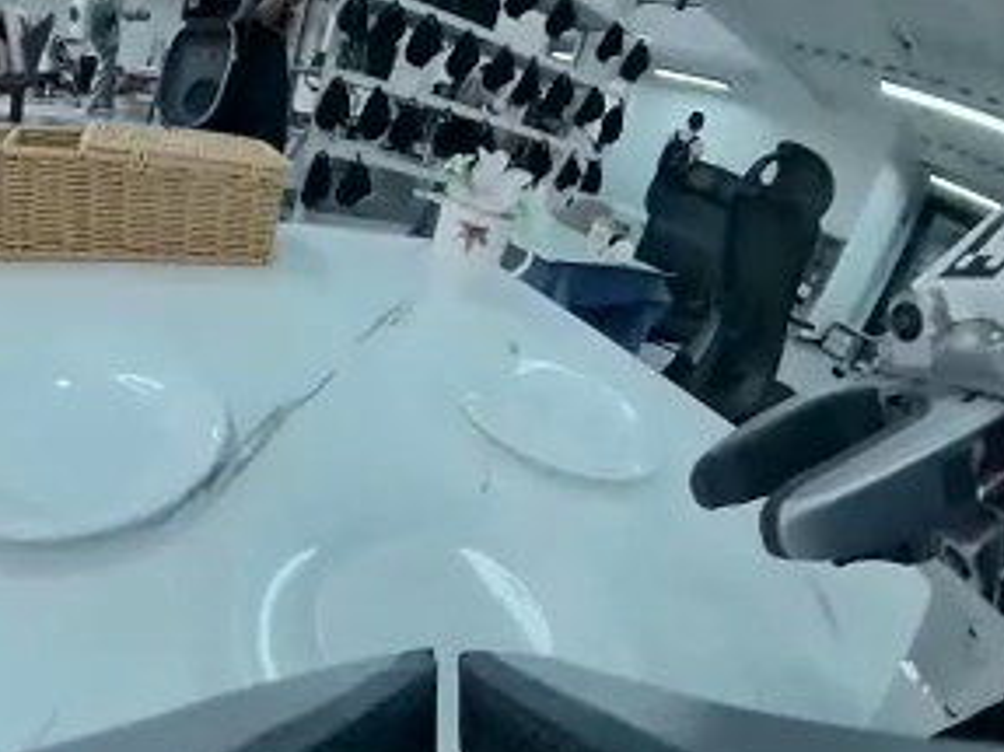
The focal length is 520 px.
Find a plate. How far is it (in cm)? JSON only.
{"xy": [557, 414], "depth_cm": 37.9}
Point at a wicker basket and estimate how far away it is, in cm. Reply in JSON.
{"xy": [29, 190], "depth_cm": 33.8}
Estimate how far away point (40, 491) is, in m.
0.188
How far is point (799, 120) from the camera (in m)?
4.192
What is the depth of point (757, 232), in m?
1.240
